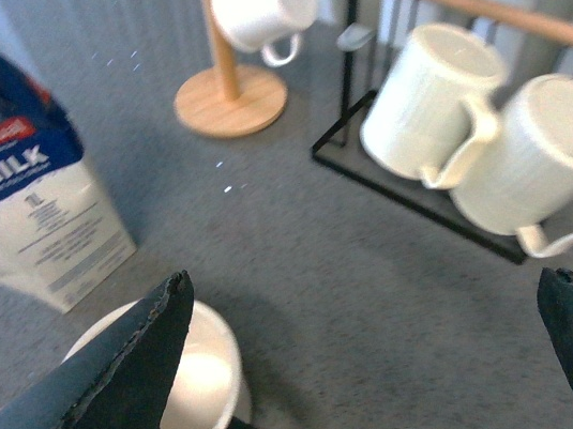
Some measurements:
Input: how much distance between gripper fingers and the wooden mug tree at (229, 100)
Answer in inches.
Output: Approx. 17.0 in
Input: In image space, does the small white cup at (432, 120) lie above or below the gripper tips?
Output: Above
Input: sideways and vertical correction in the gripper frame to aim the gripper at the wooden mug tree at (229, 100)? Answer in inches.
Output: 4.4 in to the left, 3.7 in down
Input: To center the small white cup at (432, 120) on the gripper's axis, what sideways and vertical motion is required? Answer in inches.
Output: 2.9 in to the right, 1.7 in down
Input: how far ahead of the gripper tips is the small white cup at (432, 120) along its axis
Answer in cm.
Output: Approx. 21.3 cm
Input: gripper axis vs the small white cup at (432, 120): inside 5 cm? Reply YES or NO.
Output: NO
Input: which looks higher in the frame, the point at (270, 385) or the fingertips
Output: The fingertips
